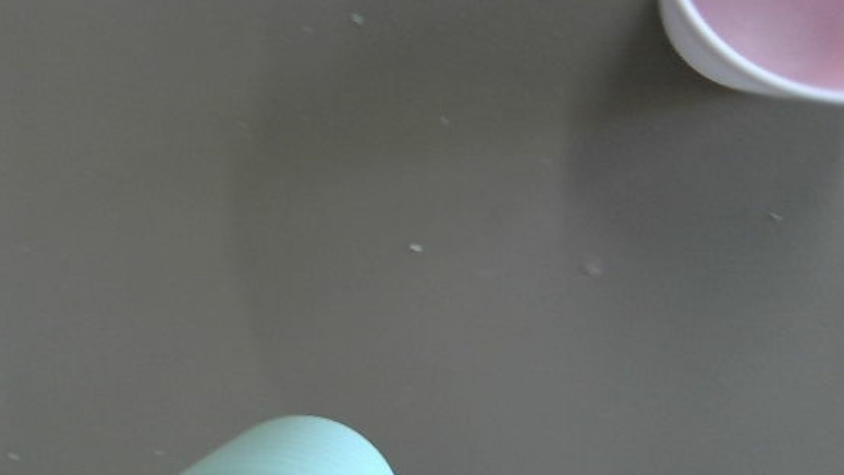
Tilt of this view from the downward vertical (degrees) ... 12°
